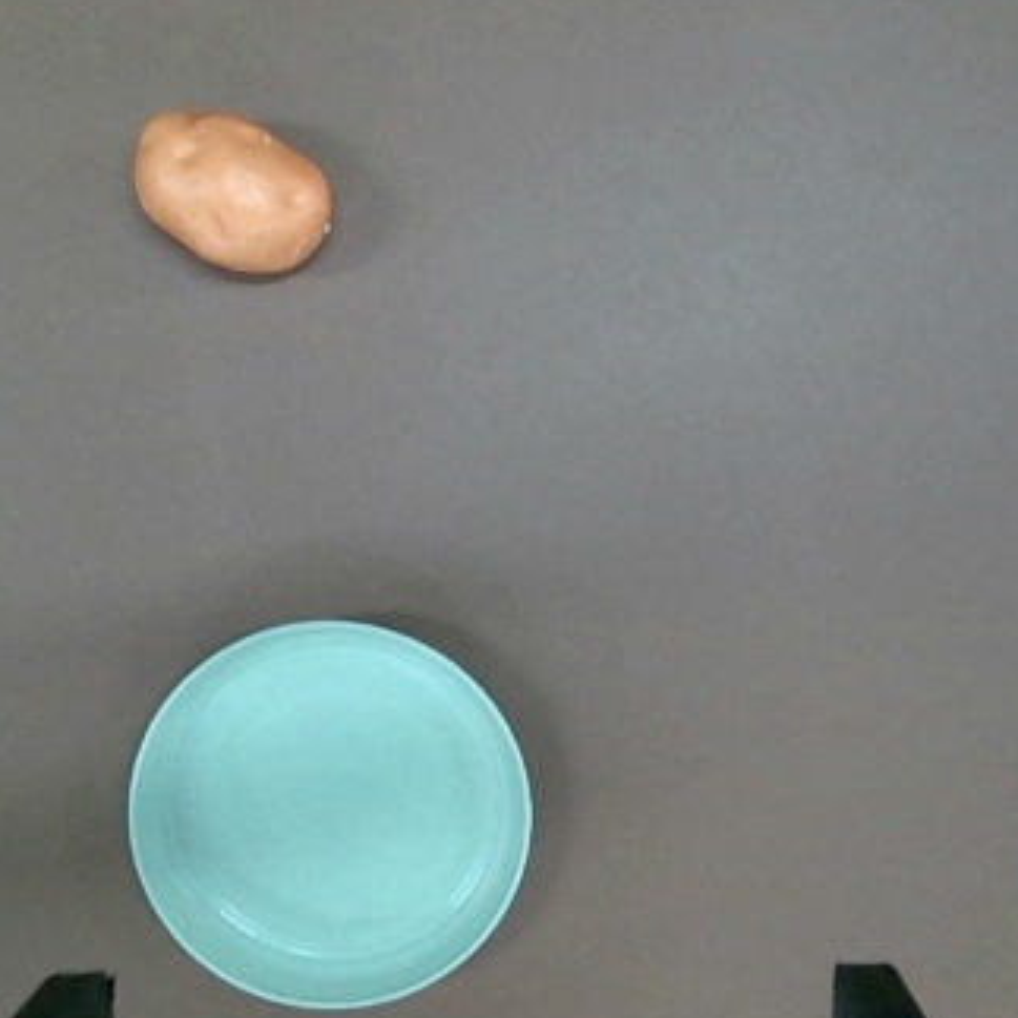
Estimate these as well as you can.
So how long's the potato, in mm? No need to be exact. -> 93 mm
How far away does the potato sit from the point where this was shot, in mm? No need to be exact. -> 543 mm
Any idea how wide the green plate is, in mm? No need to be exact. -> 199 mm
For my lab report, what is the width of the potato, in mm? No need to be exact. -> 66 mm
